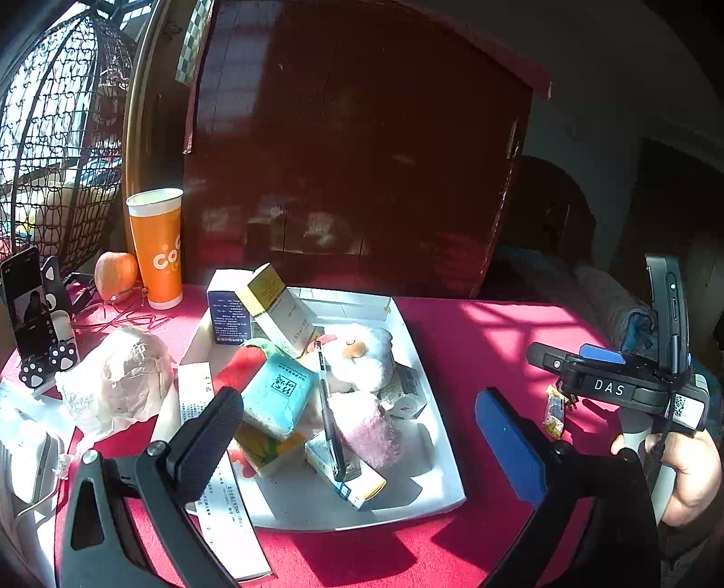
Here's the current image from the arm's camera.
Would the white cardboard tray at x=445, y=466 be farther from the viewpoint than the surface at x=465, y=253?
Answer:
Nope.
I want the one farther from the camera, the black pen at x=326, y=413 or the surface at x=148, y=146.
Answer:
surface at x=148, y=146
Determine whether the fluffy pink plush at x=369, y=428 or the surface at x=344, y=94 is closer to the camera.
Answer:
fluffy pink plush at x=369, y=428
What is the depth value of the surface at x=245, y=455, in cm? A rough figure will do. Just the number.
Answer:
19
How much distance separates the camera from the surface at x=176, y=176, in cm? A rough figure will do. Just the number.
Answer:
32
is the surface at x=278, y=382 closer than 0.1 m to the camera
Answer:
Nope.
